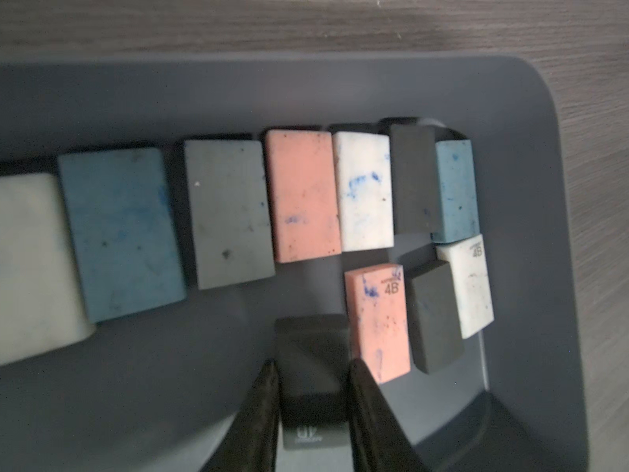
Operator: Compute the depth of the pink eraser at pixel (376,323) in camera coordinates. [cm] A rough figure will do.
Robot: 11 centimeters
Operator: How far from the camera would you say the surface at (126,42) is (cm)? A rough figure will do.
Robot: 8 centimeters
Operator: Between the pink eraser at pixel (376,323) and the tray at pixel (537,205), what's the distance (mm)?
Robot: 87 millimeters
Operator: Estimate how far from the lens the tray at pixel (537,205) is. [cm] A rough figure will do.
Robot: 12 centimeters
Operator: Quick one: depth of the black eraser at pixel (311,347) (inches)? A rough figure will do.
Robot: 3 inches
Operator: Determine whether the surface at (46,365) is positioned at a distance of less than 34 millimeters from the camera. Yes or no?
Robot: no
